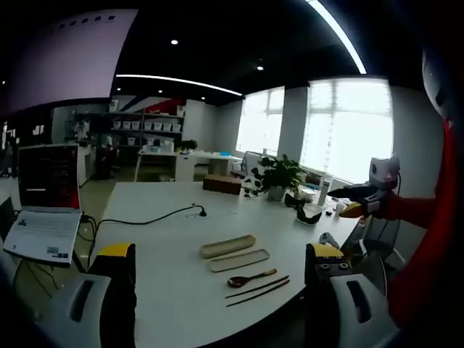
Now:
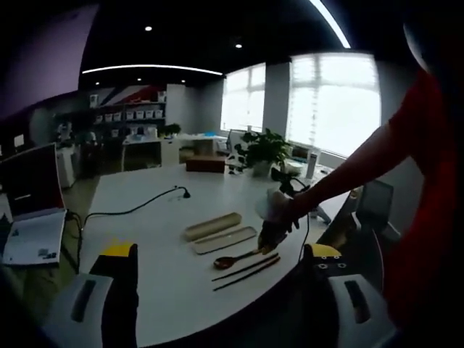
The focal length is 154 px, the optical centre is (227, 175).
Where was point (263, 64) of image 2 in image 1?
[282, 88]
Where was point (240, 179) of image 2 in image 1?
[255, 202]
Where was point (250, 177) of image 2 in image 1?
[264, 201]
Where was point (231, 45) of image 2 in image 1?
[252, 66]
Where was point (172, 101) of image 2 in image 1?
[190, 117]
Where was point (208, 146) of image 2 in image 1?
[222, 166]
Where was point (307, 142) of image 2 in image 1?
[321, 169]
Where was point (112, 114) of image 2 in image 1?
[130, 122]
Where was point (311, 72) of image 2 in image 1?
[328, 98]
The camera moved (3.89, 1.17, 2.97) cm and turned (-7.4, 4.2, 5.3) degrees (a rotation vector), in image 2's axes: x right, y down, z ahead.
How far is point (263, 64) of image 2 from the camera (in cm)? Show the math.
Match in image 1: (282, 88)
Lens distortion: too large to triangulate
Depth by eye ≈ 309.3 cm
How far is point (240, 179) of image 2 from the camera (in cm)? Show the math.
Match in image 1: (255, 202)
Lens distortion: small
Without the rotation = (255, 202) rotated by (7.4, -4.2, -5.3) degrees = (245, 180)
Shift in x = 245 - 240 = 5 px, too small to triangulate
Depth by eye ≈ 108.3 cm
